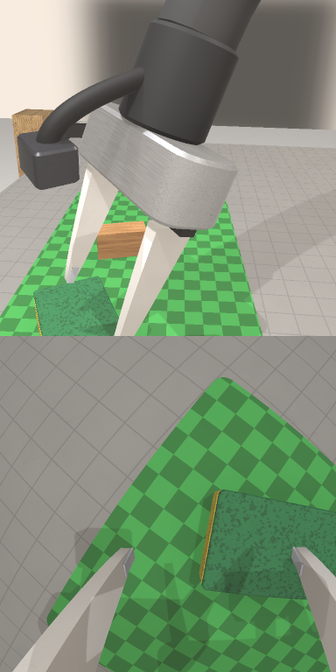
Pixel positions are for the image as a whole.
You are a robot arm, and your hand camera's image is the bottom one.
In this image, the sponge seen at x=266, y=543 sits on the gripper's right.
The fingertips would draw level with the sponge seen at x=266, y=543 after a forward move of 4.5 cm.
